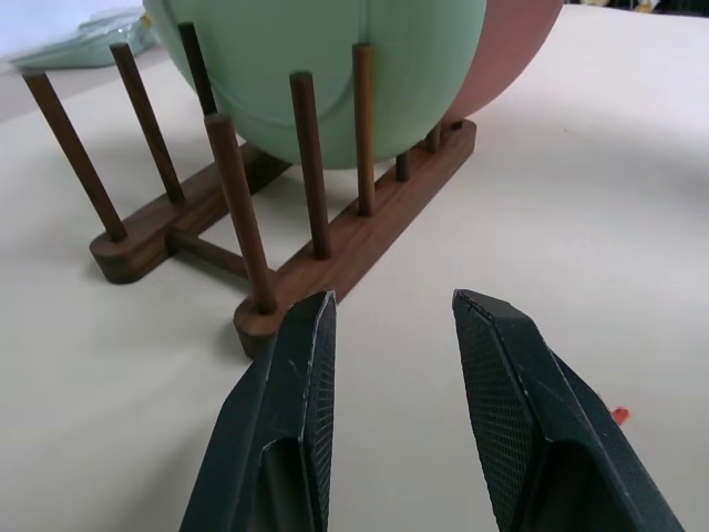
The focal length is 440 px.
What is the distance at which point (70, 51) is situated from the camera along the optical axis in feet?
1.536

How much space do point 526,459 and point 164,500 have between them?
0.121 meters

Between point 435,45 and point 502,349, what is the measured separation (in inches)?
5.25

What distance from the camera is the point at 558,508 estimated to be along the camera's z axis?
0.198 ft

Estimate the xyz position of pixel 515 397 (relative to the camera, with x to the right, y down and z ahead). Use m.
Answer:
(0.024, 0.019, 0.064)

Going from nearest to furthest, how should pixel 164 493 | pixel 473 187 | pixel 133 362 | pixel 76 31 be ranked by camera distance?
pixel 164 493, pixel 133 362, pixel 473 187, pixel 76 31

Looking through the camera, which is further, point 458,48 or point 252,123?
point 252,123

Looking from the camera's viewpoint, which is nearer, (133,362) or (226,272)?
(133,362)

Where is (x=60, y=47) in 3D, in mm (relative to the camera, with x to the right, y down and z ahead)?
(-318, -240, 472)

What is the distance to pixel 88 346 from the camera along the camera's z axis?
0.183m

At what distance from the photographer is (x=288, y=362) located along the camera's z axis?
2.71 inches

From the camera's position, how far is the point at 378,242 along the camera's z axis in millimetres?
217

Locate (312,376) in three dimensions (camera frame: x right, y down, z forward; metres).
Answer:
(-0.006, 0.017, 0.067)

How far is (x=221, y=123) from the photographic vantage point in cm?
12.5

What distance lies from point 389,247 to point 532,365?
16.4cm

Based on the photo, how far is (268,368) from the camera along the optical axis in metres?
0.069

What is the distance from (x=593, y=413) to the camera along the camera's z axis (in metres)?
0.061

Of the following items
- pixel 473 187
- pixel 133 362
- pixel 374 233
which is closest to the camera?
pixel 133 362

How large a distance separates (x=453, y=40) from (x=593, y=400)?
0.472ft

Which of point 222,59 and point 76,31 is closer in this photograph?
point 222,59

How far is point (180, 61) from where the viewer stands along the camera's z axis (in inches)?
9.31

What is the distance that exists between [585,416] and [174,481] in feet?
0.424
